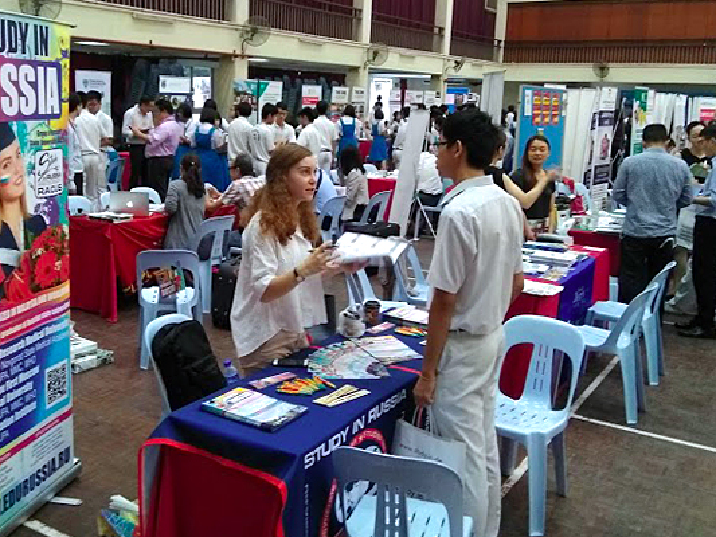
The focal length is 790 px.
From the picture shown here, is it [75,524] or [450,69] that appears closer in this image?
[75,524]

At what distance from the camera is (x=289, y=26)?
648 inches

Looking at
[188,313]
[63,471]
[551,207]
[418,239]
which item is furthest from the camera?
[418,239]

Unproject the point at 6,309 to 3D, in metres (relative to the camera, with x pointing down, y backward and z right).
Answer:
(0.14, -2.67, -1.21)

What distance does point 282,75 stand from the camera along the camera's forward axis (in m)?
19.5

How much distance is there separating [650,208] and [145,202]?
11.9 ft

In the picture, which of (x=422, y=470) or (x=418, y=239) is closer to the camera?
(x=422, y=470)

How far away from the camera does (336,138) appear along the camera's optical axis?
11.9m

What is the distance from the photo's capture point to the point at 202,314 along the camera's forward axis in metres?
5.68

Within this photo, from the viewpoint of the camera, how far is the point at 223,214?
21.7ft

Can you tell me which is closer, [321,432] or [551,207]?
[321,432]

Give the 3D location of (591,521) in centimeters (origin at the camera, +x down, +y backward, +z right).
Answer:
(103, -320, 95)

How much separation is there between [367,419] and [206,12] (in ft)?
42.8

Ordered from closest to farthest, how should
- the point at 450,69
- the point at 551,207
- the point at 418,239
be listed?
the point at 551,207, the point at 418,239, the point at 450,69

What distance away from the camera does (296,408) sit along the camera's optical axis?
232 cm

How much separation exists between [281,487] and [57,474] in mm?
1543

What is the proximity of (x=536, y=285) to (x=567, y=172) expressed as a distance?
227 inches

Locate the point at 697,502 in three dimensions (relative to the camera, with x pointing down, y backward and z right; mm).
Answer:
(1009, -3406, 1462)

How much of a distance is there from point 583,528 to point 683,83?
20.8 m

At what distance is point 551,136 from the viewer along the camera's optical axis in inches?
339

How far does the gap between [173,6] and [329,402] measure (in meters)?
12.5

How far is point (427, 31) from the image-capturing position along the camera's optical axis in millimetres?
21303

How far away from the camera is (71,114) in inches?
306
